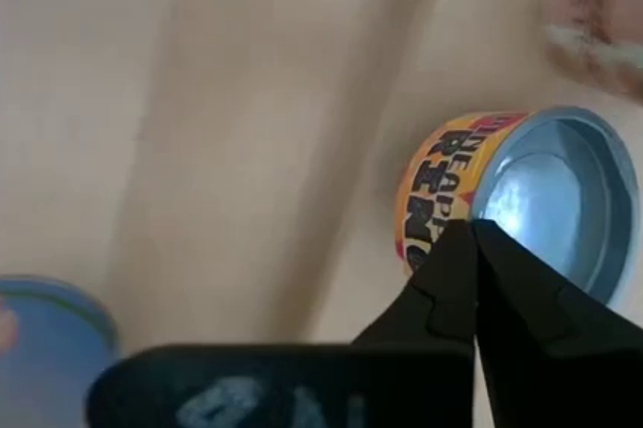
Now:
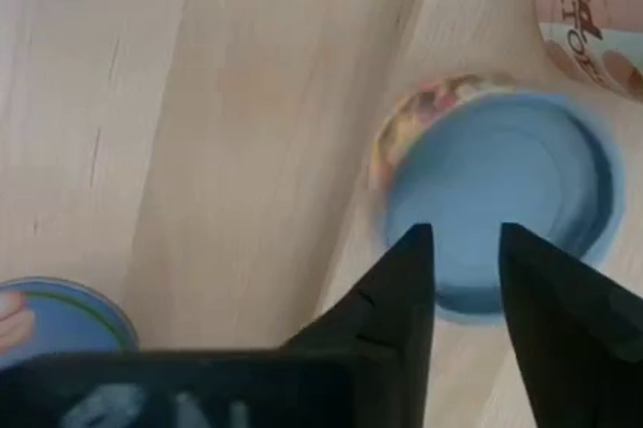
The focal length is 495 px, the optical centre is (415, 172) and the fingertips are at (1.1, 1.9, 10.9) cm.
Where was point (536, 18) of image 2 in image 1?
[540, 18]
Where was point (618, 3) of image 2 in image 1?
[635, 18]
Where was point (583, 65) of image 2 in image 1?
[589, 68]
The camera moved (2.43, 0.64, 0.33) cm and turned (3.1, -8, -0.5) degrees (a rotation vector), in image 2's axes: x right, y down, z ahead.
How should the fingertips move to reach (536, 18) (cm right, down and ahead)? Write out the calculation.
Match in image 1: (540, 18)
Lens distortion: small
Corrected for the turn = (540, 18) rotated by (-3.1, 8, 0.5) degrees = (615, 42)
Shift in x = 615 − 536 = 79 px
Pixels from centre = 615 − 415 = 200 px
Depth = (focal length × move right − pixels from centre × move ahead) ÷ shift = (495 × 2.43 − 200 × 0.33) ÷ 79 = (1202.85 − 66) ÷ 79 = 1136.85 ÷ 79 = 14.4 cm
Right of the camera = (x − centre x) × depth ÷ focal length = (536 − 415) × 14.4 ÷ 495 = 3.5 cm
Down from the camera = (y − centre y) × depth ÷ focal length = (18 − 172) × 14.4 ÷ 495 = -4.5 cm
From the fingertips = (right, down, depth) − fingertips = (3.5, -4.5, 14.4) − (1.1, 1.9, 10.9) = (2.4, -6.4, 3.5) cm
Is that point where the fingertips would close? no
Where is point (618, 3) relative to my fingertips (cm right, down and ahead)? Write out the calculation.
Match in image 1: (635, 18)
Lens distortion: small
Corrected for the turn = (635, 18) rotated by (-3.1, 8, 0.5) degrees = (721, 39)
Shift in x = 721 − 618 = 103 px
Pixels from centre = 721 − 415 = 306 px
Depth = (focal length × move right − pixels from centre × move ahead) ÷ shift = (495 × 2.43 − 306 × 0.33) ÷ 103 = (1202.85 − 100.98) ÷ 103 = 1101.87 ÷ 103 = 10.7 cm
Right of the camera = (x − centre x) × depth ÷ focal length = (618 − 415) × 10.7 ÷ 495 = 4.4 cm
Down from the camera = (y − centre y) × depth ÷ focal length = (3 − 172) × 10.7 ÷ 495 = -3.7 cm
From the fingertips = (right, down, depth) − fingertips = (4.4, -3.7, 10.7) − (1.1, 1.9, 10.9) = (3.3, -5.6, -0.2) cm
Is that point where the fingertips would close? no
